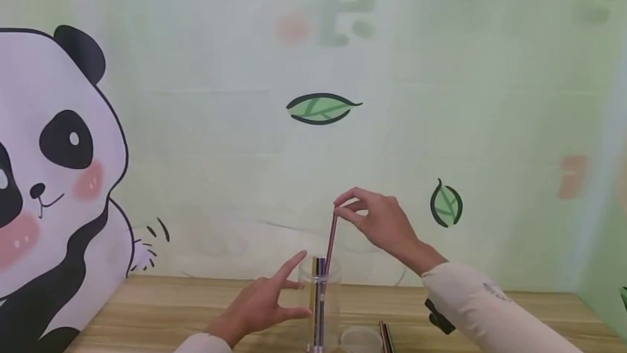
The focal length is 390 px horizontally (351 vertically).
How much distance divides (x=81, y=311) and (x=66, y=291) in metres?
0.095

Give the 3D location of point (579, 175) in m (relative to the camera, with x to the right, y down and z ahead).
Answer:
(0.497, -0.002, 0.753)

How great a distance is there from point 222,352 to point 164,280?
46.8cm

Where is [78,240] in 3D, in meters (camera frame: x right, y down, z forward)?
(-0.430, 0.131, 0.691)

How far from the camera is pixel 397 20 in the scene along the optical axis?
0.679 m

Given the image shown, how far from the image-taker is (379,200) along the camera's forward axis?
577mm

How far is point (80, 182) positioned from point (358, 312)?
60.2 cm

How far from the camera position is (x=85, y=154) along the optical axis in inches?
26.82

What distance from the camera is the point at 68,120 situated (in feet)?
2.012

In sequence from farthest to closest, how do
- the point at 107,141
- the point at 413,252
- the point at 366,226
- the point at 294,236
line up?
the point at 294,236 → the point at 107,141 → the point at 366,226 → the point at 413,252

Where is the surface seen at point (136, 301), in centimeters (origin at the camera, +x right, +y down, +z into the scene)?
(-38.3, 30.0, 82.5)

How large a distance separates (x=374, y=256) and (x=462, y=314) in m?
0.469

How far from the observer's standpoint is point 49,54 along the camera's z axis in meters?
0.569

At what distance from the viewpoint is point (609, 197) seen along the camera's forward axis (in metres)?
0.739

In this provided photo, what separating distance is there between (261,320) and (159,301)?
359 millimetres

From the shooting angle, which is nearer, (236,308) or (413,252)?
(413,252)

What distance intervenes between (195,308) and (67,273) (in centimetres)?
27.3

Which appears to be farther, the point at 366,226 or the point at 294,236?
the point at 294,236

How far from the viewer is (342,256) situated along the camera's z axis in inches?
35.56

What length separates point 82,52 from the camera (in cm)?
64.9

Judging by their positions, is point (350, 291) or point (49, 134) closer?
point (49, 134)

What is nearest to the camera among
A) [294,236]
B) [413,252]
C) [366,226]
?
[413,252]

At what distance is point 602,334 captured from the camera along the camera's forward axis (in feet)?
2.550
